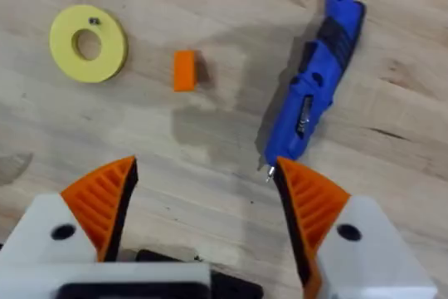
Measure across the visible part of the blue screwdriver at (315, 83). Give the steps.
Physical size ≈ 4.7 cm
Opposite edges: (295, 75), (333, 91)
Size in pixels = √((333 − 295)² + (91 − 75)²) = 41 px
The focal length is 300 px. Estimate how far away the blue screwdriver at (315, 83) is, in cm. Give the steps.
Distance from the camera = focal length × physical size / size in pixels = 300 × 4.7 / 41 = 34.4 cm
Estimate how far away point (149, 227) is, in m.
0.453
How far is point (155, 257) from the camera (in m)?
0.459
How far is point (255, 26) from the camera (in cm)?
36.3
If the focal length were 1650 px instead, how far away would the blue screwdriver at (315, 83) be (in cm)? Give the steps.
Distance from the camera = focal length × physical size / size in pixels = 1650 × 4.7 / 41 = 189.1 cm
